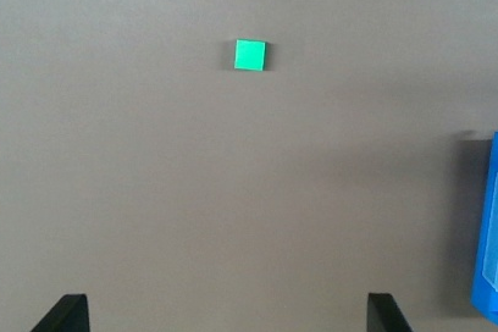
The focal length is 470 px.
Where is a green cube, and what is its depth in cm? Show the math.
Position in the image: (249, 54)
Edges: (234, 54), (264, 56)
Size in the image = sqrt((264 - 234)^2 + (56 - 54)^2) = 30 px
Physical size ≈ 3.8 cm
Distance = focal length * physical size / size in the image = 470 * 3.8 / 30 = 59.5 cm
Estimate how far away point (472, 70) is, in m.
0.602
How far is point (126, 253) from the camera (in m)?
0.689
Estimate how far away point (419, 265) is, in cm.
67.1
